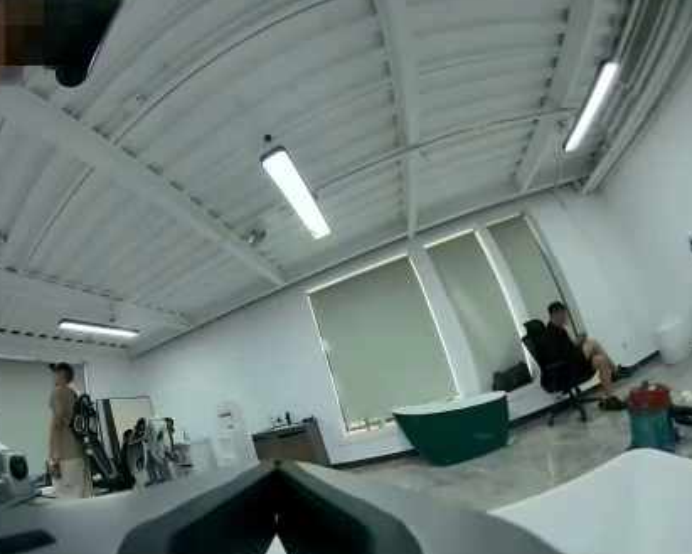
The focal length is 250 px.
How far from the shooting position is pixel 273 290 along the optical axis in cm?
347.4

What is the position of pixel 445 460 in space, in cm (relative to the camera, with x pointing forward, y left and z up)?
(217.1, -112.5, -177.1)

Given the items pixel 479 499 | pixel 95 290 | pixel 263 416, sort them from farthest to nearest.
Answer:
pixel 263 416 → pixel 95 290 → pixel 479 499

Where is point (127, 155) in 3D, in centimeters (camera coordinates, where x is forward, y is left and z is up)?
(136.5, 148.1, 98.9)

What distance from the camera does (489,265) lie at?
346.0cm

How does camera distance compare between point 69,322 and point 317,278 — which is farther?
point 317,278

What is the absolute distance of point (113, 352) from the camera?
3157 mm

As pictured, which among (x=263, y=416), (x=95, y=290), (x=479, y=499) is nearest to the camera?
(x=479, y=499)

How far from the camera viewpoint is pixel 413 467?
229.8 centimetres

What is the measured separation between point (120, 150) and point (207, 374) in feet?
10.834

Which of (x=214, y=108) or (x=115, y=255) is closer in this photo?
(x=214, y=108)

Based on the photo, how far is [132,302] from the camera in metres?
2.616

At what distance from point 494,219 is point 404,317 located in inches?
75.27

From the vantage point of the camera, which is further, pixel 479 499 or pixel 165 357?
pixel 165 357

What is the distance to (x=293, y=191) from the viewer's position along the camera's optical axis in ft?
6.460

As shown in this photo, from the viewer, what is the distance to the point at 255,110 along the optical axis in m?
1.671

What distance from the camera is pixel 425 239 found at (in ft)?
12.167

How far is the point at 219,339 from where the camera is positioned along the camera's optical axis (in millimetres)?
3542

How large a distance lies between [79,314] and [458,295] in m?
5.246

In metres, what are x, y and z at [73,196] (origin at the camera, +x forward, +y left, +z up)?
(1.300, 2.079, 0.816)

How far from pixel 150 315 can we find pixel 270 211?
7.652 ft

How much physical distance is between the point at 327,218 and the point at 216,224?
49.50 inches

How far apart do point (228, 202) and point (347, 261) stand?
1942 millimetres
